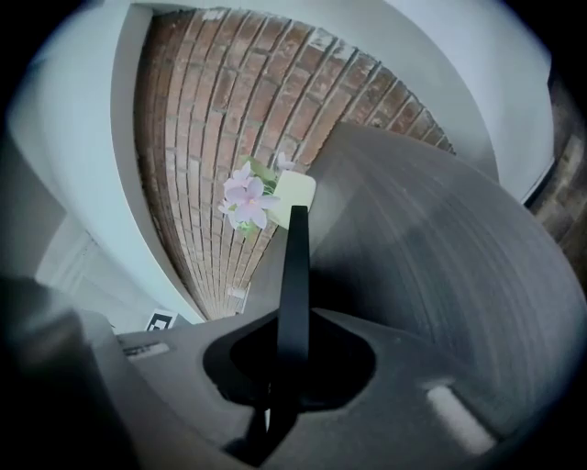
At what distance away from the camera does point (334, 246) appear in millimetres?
147

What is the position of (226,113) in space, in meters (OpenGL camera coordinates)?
(-0.191, 0.340, -0.292)

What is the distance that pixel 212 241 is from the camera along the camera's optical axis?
70.0 cm

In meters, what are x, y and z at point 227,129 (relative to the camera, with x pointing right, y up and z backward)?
(-0.194, 0.307, -0.327)

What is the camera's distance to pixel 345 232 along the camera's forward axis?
0.137 meters

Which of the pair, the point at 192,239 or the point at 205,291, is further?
the point at 205,291

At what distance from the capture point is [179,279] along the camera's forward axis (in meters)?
1.121

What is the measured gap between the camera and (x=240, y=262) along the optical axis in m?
0.812

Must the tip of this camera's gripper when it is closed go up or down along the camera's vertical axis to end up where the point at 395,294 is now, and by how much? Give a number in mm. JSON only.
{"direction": "up", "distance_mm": 19}

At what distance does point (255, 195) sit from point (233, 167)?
1.058ft

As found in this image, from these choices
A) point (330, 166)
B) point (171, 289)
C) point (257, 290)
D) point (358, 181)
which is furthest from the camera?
point (171, 289)

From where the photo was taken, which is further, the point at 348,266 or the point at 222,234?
the point at 222,234

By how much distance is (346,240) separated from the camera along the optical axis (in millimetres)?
131

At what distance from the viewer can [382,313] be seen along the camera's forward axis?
68 millimetres

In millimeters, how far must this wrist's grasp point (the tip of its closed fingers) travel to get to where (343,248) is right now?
72

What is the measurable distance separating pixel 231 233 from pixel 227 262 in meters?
0.302

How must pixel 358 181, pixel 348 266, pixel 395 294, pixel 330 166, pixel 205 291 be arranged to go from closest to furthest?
pixel 395 294 < pixel 348 266 < pixel 358 181 < pixel 330 166 < pixel 205 291

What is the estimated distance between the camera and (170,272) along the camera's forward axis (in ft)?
2.969

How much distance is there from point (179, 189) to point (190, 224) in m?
0.207

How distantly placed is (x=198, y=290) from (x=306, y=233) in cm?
184.1

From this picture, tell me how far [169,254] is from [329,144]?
1278 mm

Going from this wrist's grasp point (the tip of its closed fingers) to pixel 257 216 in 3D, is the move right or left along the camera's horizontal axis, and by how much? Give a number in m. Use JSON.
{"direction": "left", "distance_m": 0.047}

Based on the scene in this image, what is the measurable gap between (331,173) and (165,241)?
43.25 inches

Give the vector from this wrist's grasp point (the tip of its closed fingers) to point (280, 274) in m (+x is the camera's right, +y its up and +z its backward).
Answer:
(-0.025, -0.039, -0.202)

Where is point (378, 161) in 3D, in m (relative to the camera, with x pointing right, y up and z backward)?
(0.087, 0.076, -0.120)

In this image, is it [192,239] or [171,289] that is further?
[171,289]

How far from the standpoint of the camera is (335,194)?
7.52 inches
